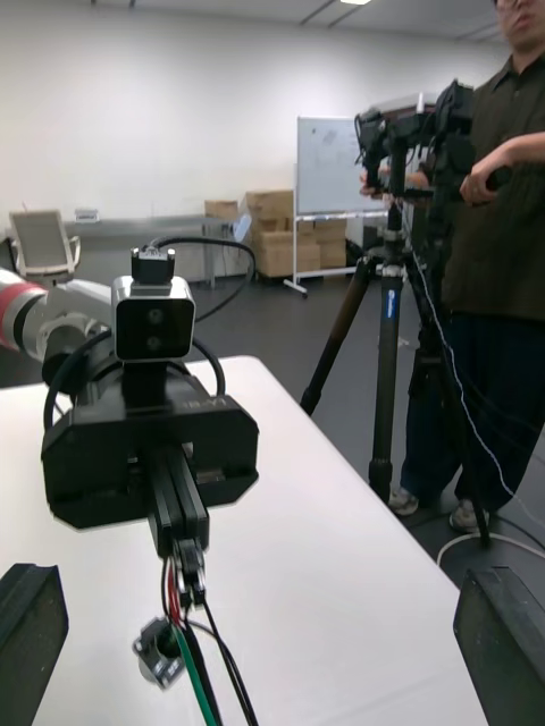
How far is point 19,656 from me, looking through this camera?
0.08 m

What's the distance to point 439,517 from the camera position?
1.66 m

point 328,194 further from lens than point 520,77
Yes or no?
yes

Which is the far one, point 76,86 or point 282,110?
point 282,110

